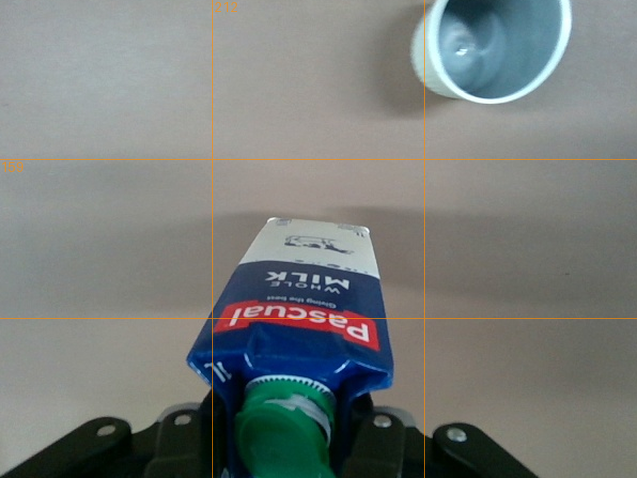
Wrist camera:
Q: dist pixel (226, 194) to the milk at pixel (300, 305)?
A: Approx. 0.266 meters
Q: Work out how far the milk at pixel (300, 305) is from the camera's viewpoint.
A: Approx. 0.147 meters
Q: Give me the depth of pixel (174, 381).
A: Approx. 0.467 meters
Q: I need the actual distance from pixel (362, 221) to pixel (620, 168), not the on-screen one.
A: Approx. 0.229 meters
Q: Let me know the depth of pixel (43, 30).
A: Approx. 0.358 meters
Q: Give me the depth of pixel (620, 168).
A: Approx. 0.359 meters
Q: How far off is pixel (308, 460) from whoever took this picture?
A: Approx. 0.118 meters
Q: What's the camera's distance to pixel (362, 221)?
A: Approx. 0.391 meters
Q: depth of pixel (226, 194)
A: Approx. 0.392 meters
